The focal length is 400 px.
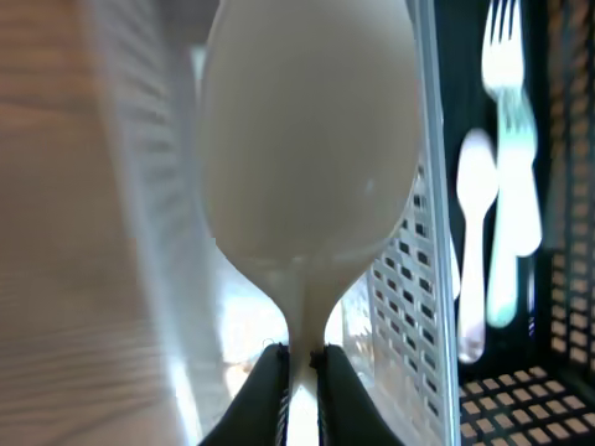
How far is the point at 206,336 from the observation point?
257mm

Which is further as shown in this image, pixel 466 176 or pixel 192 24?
pixel 466 176

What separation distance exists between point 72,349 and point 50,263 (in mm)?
56

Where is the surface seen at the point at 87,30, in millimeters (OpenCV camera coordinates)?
(-114, -104, 216)

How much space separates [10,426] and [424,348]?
0.254 meters

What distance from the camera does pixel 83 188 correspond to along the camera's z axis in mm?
230

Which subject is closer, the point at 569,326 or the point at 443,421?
the point at 443,421

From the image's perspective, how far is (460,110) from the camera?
9.83 inches

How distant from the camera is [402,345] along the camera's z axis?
23.2cm

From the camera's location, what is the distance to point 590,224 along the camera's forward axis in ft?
0.773

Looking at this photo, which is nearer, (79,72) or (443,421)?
(443,421)

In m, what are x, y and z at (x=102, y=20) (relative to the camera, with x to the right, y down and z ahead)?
(-0.106, -0.110, 0.216)

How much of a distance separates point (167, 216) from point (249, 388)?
0.611ft

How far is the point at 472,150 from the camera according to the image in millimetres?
254

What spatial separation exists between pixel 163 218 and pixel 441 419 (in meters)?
0.186

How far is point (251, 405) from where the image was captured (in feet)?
0.210

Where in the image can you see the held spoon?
(308, 162)

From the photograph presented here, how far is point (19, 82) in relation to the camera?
21.5 centimetres
